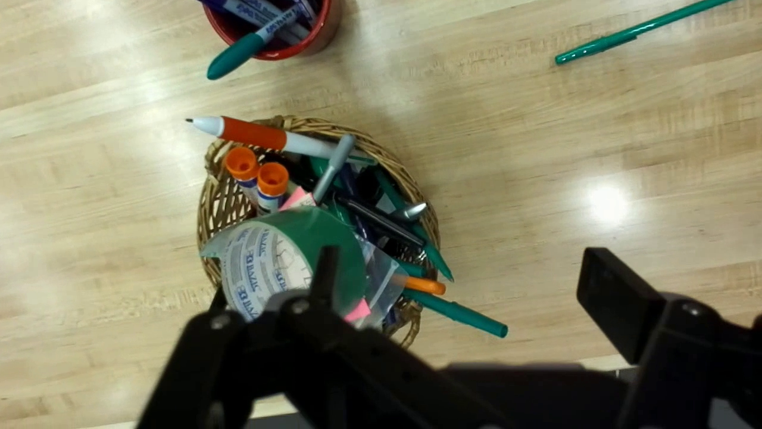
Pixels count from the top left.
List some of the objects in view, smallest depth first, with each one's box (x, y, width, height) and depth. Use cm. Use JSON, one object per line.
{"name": "orange and white pen", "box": [186, 116, 191, 50], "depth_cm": 24.8}
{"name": "gray pen", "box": [313, 134, 43, 71], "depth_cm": 26.8}
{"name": "green pen", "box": [373, 168, 81, 113], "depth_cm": 27.3}
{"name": "green pen", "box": [402, 288, 106, 50], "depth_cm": 27.3}
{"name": "clear plastic bag", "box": [352, 236, 56, 93], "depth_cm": 28.0}
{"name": "gray pen", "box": [390, 202, 37, 20], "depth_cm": 28.1}
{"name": "black pen", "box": [332, 189, 93, 59], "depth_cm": 28.8}
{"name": "orange pen", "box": [405, 276, 41, 19], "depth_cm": 28.9}
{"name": "teal marker", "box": [207, 5, 94, 75], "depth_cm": 28.9}
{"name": "green pen", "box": [395, 258, 32, 20], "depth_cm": 29.0}
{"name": "glue stick", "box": [224, 147, 36, 57], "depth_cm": 29.2}
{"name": "glue stick", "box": [257, 163, 32, 53], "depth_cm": 29.7}
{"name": "pink paper", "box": [279, 186, 37, 25], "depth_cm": 29.7}
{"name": "green tape roll", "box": [201, 207, 166, 114], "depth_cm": 30.7}
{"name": "red cup", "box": [204, 0, 138, 61], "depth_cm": 31.8}
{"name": "wicker basket", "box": [197, 116, 242, 232], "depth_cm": 32.0}
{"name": "green pen", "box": [555, 0, 177, 65], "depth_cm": 35.2}

